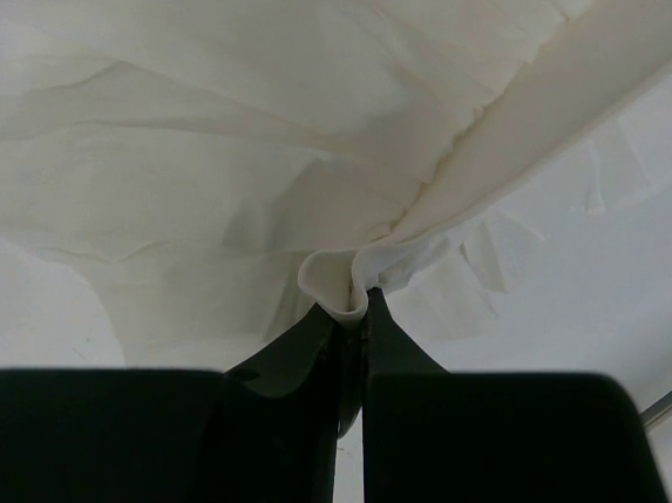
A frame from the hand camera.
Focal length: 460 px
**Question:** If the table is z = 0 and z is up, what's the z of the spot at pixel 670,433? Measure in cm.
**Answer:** Approximately 0.0 cm.

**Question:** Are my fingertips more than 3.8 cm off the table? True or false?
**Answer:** True.

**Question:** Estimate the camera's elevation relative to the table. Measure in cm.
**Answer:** Approximately 19.8 cm.

